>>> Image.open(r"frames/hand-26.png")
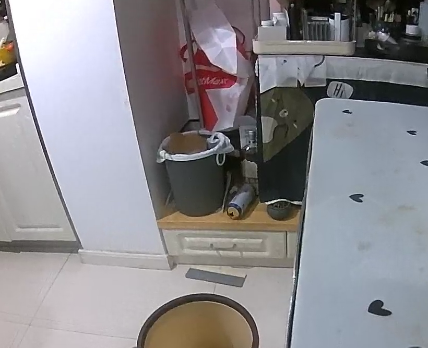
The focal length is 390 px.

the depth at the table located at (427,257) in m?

Roughly 0.50 metres.

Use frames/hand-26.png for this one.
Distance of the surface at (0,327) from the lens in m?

Roughly 1.47 metres.

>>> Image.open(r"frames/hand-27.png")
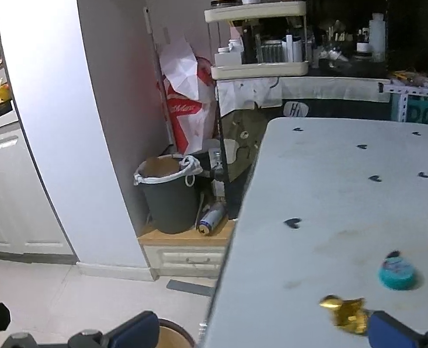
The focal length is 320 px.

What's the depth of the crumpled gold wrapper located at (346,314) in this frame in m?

Roughly 0.31 metres.

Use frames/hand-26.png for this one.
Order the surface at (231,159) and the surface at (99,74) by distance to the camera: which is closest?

The surface at (99,74).

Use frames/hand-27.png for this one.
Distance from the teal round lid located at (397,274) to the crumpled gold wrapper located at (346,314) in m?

Roughly 0.10 metres.

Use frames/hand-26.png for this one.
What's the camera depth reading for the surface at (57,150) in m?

Roughly 1.47 metres.

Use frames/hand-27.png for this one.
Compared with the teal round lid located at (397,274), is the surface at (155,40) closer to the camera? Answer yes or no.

No.

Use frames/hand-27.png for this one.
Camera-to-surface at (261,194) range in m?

Roughly 0.59 metres.

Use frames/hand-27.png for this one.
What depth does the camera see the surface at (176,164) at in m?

Roughly 1.38 metres.

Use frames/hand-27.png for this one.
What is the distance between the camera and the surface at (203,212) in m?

Roughly 1.38 metres.

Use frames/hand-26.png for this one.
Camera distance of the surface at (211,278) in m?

Roughly 1.55 metres.

